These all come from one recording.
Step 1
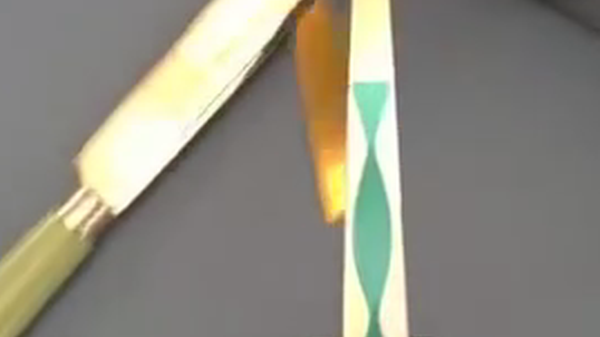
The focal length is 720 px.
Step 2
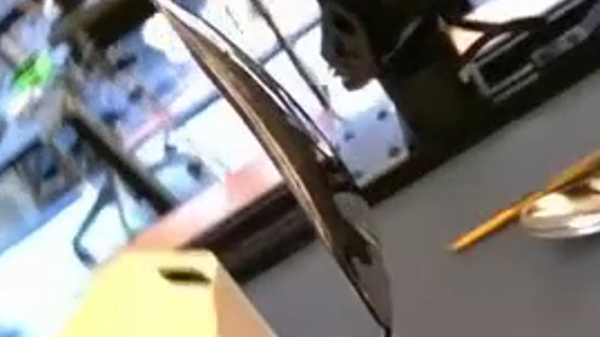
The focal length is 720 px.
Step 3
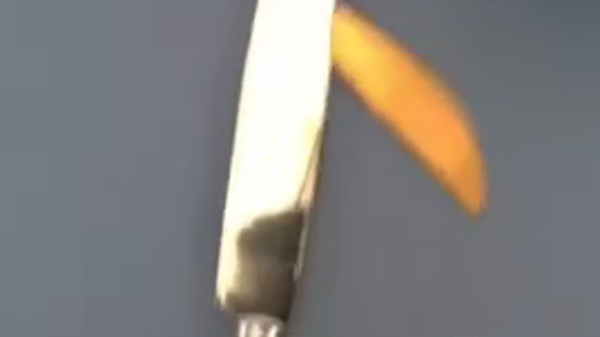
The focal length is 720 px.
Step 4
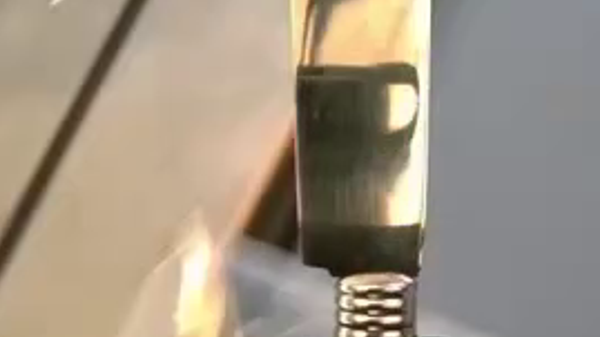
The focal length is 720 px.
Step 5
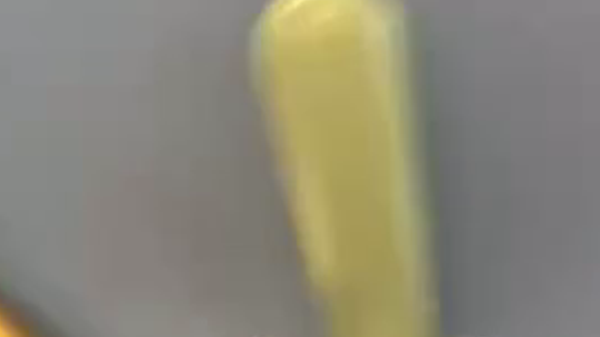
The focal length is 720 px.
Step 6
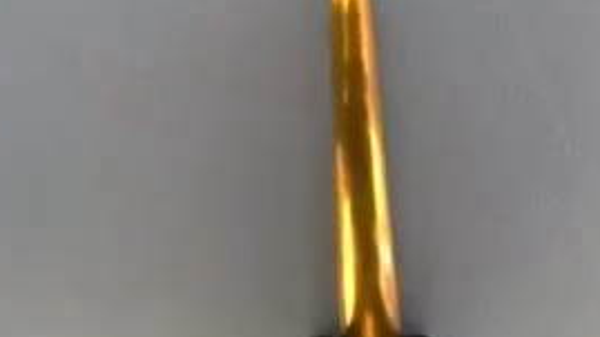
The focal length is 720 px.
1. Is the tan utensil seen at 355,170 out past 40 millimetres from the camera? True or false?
true
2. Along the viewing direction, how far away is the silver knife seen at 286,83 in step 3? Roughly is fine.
173 millimetres
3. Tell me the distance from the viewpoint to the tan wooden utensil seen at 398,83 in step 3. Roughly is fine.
174 millimetres
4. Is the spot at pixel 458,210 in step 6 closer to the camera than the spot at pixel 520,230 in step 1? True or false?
true
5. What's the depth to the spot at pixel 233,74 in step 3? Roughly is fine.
176 millimetres
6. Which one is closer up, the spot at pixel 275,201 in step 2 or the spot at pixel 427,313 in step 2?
the spot at pixel 427,313 in step 2
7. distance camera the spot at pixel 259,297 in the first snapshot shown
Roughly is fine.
166 millimetres
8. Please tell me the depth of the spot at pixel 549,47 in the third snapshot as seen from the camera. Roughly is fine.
174 millimetres
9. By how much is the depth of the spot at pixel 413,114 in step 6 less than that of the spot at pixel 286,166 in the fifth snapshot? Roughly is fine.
25 millimetres
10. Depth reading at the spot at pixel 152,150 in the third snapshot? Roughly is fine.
174 millimetres
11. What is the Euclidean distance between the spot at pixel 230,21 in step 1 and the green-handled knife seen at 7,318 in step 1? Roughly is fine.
88 millimetres
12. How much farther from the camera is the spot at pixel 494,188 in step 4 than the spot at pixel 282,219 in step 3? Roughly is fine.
134 millimetres
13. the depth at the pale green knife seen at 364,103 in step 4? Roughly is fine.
96 millimetres
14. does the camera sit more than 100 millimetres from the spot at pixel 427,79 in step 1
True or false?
true
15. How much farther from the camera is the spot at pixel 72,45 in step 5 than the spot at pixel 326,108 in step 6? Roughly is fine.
25 millimetres
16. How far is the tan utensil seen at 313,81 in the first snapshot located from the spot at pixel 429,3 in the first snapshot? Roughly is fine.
36 millimetres
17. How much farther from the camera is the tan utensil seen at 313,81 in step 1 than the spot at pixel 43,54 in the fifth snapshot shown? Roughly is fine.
67 millimetres
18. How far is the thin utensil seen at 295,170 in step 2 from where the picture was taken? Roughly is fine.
97 millimetres
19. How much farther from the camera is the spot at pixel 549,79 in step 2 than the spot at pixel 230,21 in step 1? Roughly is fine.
282 millimetres
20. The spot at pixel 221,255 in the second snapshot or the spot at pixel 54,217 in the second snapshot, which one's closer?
the spot at pixel 221,255 in the second snapshot
